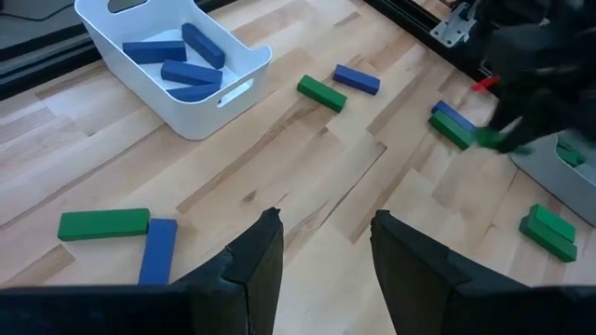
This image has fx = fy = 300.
width of the green block located at (x=118, y=222): 3 centimetres
